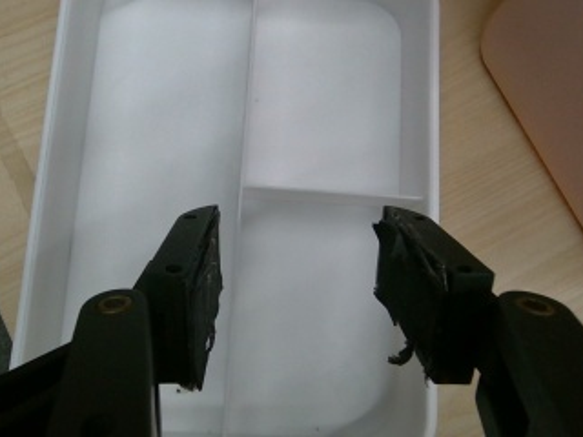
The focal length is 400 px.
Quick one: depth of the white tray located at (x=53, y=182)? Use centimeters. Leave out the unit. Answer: 15.3
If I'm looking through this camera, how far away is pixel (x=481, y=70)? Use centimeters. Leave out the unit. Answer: 20.5
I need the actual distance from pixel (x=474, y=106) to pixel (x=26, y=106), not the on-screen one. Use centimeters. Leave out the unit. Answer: 21.6
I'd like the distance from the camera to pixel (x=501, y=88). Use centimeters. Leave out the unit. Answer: 20.0
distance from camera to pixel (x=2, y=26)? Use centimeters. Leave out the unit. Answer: 17.9
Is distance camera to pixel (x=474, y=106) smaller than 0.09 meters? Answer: No
